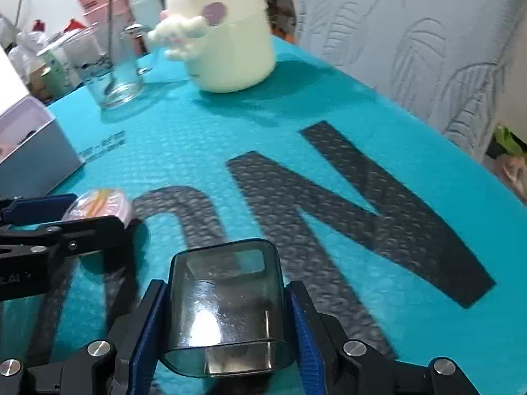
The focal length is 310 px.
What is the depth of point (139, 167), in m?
0.255
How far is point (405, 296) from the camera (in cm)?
11.8
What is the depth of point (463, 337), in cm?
9.4
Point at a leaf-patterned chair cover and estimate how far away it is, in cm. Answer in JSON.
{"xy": [427, 1], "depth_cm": 23.0}
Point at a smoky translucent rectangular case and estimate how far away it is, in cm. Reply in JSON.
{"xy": [229, 310], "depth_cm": 9.6}
